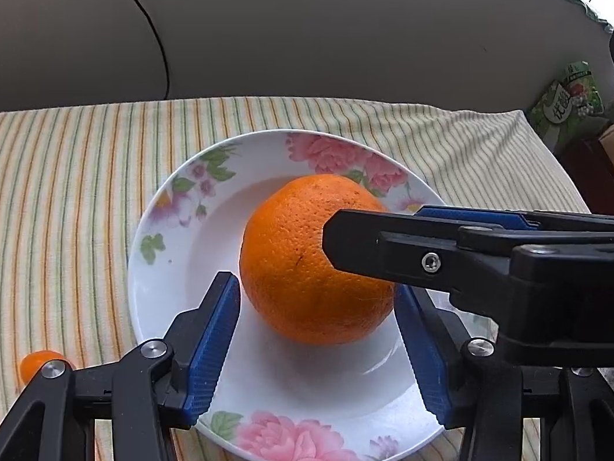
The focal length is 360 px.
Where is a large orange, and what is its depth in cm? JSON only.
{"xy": [316, 303], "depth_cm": 12.4}
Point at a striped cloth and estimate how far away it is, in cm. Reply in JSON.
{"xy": [18, 264], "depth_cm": 13.6}
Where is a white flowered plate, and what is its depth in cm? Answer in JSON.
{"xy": [345, 408], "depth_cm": 13.6}
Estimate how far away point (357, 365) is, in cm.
15.9
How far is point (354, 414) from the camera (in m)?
0.132
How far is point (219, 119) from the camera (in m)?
0.243
